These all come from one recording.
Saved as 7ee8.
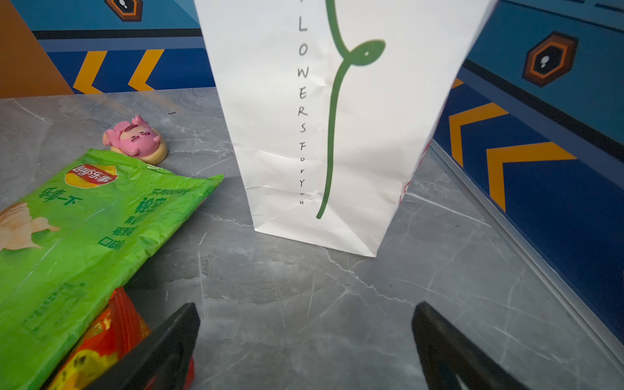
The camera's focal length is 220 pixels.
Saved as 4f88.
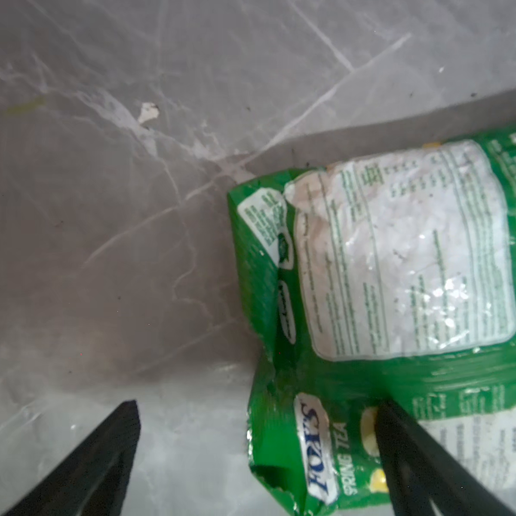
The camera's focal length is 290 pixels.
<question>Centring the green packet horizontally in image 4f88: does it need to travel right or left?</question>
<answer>left</answer>
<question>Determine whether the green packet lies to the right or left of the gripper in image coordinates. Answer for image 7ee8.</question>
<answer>left</answer>
